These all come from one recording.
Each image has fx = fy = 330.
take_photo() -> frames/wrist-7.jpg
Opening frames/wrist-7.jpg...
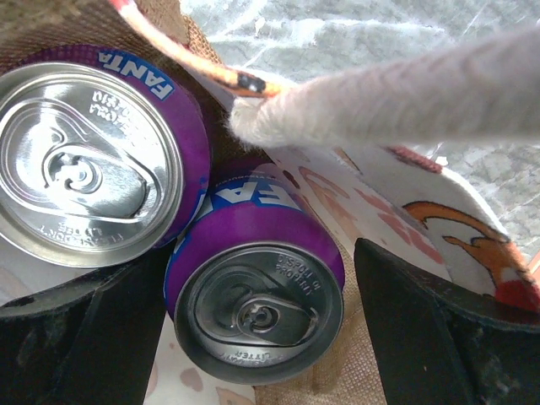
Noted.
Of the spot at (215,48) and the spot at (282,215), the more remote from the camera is the spot at (215,48).
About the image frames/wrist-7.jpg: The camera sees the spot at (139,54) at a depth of 95 mm.
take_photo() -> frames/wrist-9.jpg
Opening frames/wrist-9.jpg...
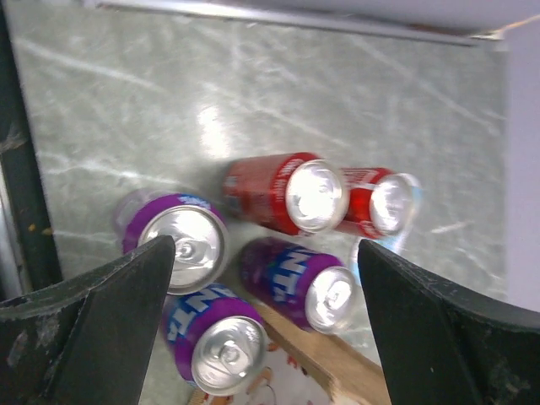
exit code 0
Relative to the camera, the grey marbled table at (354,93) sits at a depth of 402 mm.
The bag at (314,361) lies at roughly 231 mm from the camera.
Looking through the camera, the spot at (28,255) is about 264 mm away.
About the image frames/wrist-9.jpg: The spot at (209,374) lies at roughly 211 mm from the camera.
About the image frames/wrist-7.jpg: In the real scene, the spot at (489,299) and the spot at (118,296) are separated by 101 mm, point to point.
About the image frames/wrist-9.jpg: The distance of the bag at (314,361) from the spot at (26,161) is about 266 mm.
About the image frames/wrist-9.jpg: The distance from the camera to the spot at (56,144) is 255 mm.
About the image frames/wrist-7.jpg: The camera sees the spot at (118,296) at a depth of 91 mm.
